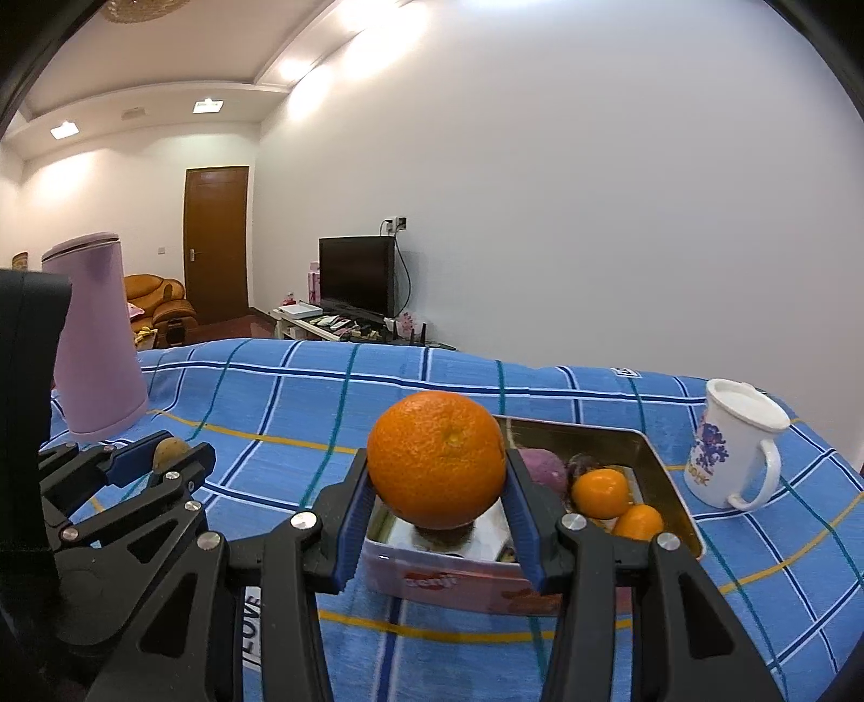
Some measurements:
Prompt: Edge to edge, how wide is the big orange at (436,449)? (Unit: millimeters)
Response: 44 millimeters

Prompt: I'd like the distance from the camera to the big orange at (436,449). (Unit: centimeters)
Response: 9.7 centimeters

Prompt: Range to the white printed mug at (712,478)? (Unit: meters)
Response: 0.210 meters

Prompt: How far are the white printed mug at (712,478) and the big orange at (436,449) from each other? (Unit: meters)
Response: 0.283 meters

